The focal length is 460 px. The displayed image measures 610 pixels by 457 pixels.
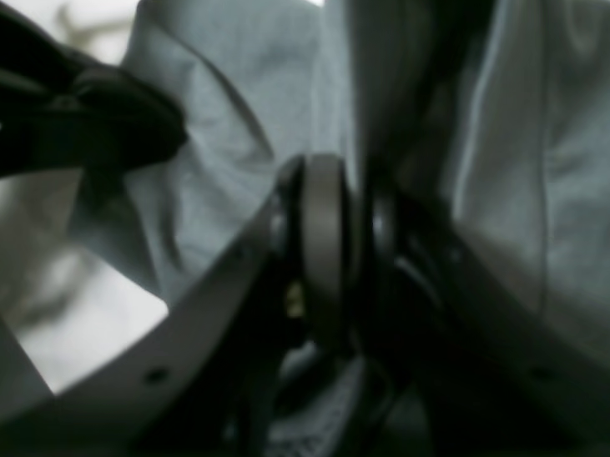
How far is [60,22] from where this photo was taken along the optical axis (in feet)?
0.997

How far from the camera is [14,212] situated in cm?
33.8

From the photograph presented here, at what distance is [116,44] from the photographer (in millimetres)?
283

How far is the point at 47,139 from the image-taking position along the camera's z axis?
0.735 feet

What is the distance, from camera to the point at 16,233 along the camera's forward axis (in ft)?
1.107

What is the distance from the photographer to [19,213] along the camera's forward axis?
1.100 feet

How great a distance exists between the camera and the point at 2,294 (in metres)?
0.348
